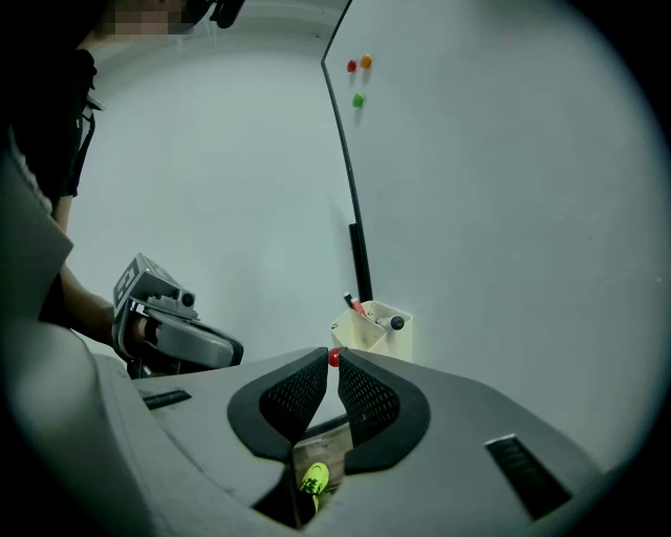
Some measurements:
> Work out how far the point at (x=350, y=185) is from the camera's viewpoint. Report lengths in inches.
12.7 in
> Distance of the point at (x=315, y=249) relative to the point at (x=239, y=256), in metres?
0.350 m
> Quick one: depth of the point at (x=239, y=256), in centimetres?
63.8 cm
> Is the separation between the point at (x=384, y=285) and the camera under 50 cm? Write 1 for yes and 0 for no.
1
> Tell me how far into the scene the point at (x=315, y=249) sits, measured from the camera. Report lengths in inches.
30.1 in
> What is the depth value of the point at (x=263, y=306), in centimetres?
67.6 cm
